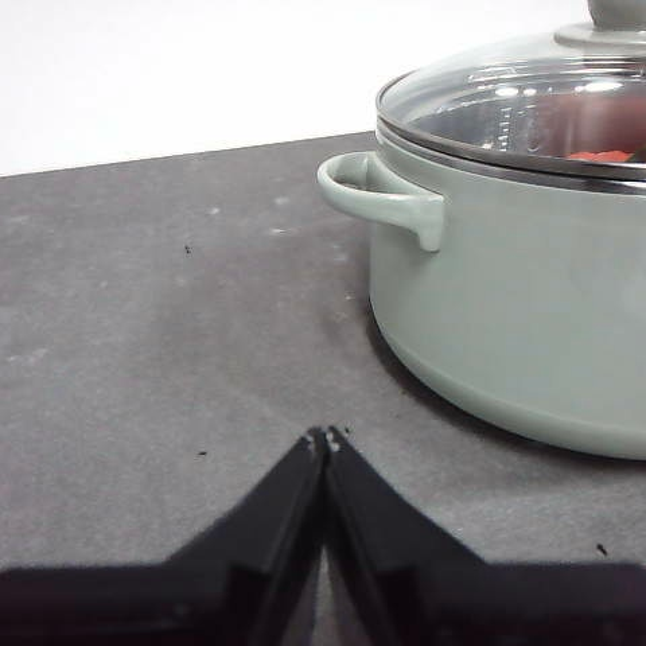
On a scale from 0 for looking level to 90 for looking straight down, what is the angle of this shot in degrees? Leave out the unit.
32
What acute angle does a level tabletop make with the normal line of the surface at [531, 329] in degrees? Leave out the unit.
2
